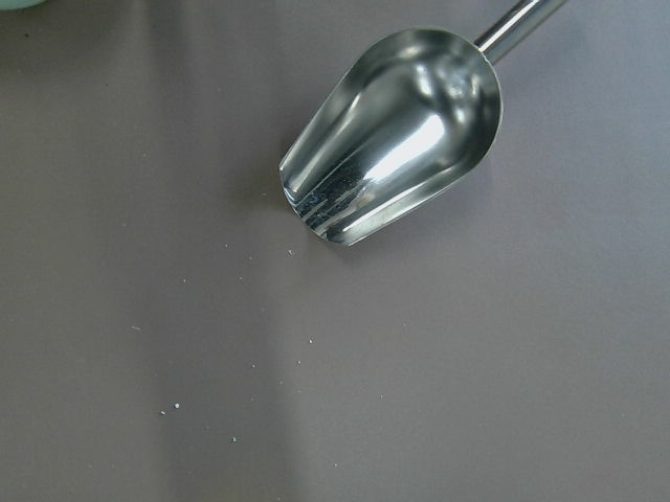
Distance from the point at column 263, row 256 to the point at column 70, row 211?
Options: 3 centimeters | 7 centimeters | 14 centimeters | 2 centimeters
Answer: 14 centimeters
Distance from the point at column 613, row 228 to the point at column 329, row 200?
Options: 19 centimeters | 5 centimeters | 10 centimeters | 3 centimeters
Answer: 19 centimeters
Distance from the point at column 348, row 46 to the point at column 280, row 443?
Options: 7 centimeters | 28 centimeters | 14 centimeters
Answer: 28 centimeters
depth of the point at column 329, row 200
Options: 16 centimeters | 31 centimeters | 22 centimeters | 11 centimeters
Answer: 31 centimeters
Compute the depth of the point at column 613, row 228 in camera coordinates.
Options: 32 centimeters | 12 centimeters | 20 centimeters
Answer: 32 centimeters
Work out how far the point at column 70, row 211 is from the camera's viewpoint.
Options: 33 centimeters | 18 centimeters
Answer: 33 centimeters
Could you estimate how far the point at column 348, row 46 is from the camera?
Options: 18 centimeters | 33 centimeters
Answer: 33 centimeters
